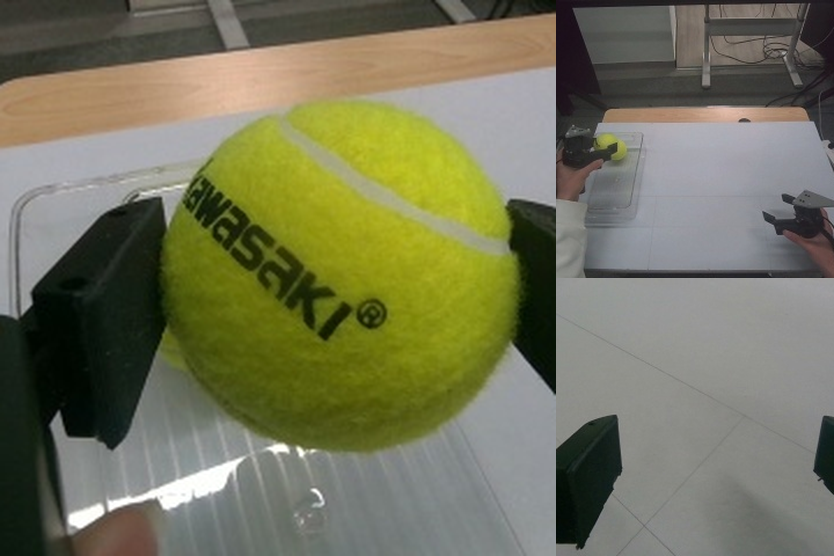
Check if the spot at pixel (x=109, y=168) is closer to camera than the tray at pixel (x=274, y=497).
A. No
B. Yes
A
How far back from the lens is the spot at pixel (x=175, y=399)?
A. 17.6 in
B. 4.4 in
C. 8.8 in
C
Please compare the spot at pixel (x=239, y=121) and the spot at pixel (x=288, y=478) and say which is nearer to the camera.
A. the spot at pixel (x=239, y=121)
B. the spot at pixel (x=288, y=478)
B
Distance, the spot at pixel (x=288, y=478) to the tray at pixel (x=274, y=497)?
0.4 in
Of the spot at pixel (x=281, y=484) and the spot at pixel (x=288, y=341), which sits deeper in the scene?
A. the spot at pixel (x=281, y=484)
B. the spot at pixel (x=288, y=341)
A
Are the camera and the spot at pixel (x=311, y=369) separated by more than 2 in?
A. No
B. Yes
B
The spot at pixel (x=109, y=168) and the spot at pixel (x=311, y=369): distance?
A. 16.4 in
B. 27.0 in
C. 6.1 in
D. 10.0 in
D
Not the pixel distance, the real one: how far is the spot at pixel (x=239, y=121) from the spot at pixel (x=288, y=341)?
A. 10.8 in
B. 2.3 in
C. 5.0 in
A
